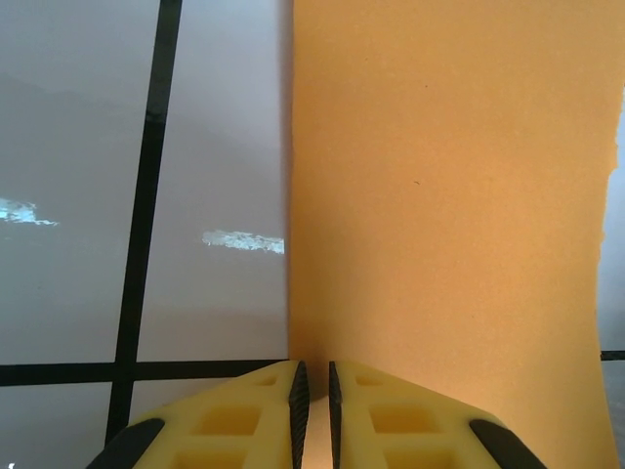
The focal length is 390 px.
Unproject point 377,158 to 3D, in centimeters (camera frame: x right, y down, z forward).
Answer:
(1.6, -1.9, 9.2)

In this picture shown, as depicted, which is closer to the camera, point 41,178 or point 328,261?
point 41,178

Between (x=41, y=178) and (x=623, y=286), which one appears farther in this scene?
(x=623, y=286)

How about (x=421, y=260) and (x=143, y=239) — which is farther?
(x=421, y=260)

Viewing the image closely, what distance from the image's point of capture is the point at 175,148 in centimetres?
7.6

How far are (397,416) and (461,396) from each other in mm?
51

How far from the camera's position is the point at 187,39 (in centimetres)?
7.5

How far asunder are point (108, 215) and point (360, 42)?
0.066m

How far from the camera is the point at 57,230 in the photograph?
0.228ft

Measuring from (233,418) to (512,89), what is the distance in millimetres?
109

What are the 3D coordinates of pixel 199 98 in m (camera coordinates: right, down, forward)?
(-0.022, -0.028, 0.077)

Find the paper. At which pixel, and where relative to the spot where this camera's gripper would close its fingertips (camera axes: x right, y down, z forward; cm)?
(449, 195), offset (3.5, -4.5, 0.8)

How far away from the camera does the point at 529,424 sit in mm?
127

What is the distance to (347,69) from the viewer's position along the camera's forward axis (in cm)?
8.8

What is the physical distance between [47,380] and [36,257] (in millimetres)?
23

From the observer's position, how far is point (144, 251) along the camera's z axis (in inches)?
2.99

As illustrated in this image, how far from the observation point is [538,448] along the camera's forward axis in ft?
0.428

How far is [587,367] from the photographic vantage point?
0.138 m
